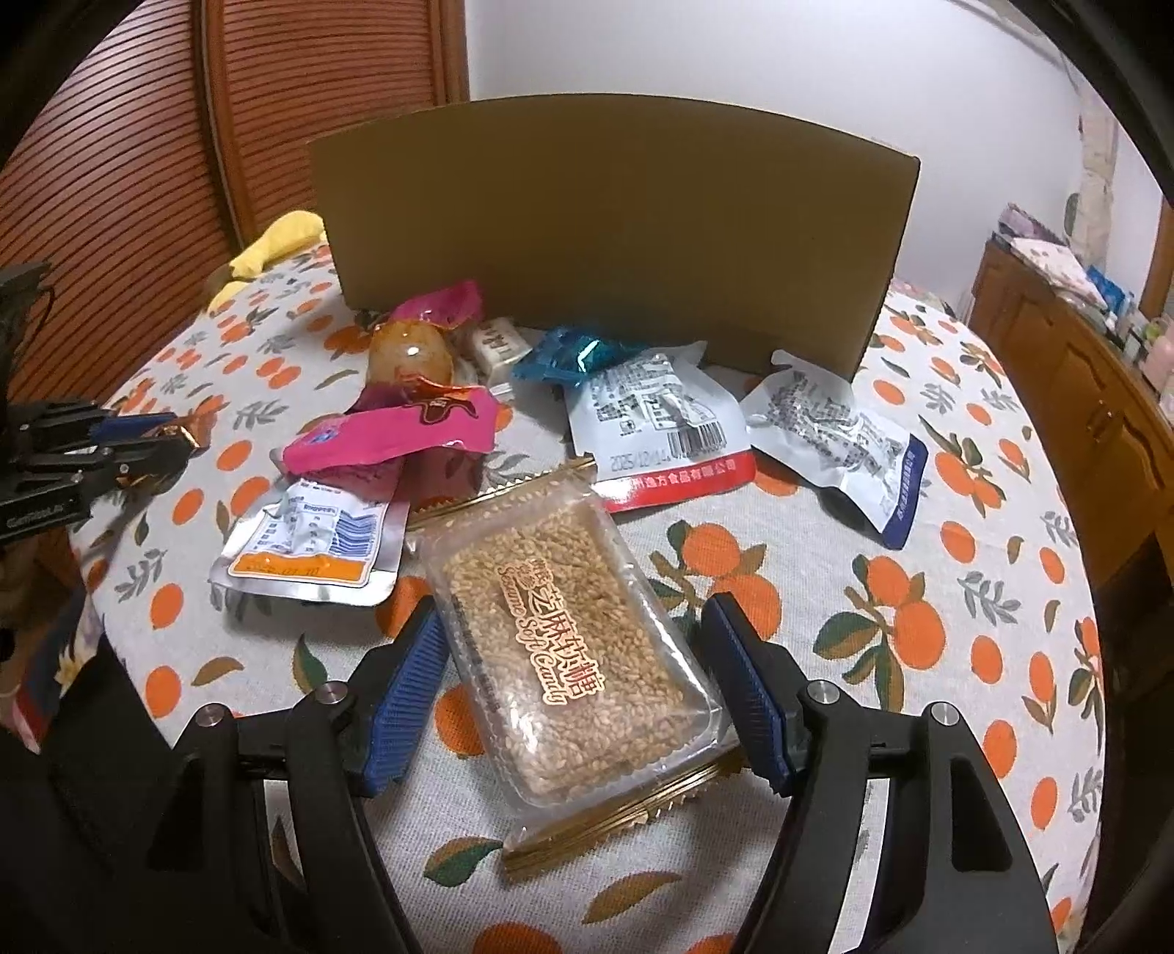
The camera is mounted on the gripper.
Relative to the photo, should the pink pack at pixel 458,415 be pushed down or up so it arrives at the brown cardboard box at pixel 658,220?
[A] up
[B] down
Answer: A
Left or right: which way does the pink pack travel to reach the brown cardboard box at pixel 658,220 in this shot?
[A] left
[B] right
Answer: B
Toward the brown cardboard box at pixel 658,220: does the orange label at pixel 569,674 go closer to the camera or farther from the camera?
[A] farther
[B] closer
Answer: A
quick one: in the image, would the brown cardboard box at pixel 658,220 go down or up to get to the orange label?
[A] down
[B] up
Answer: A
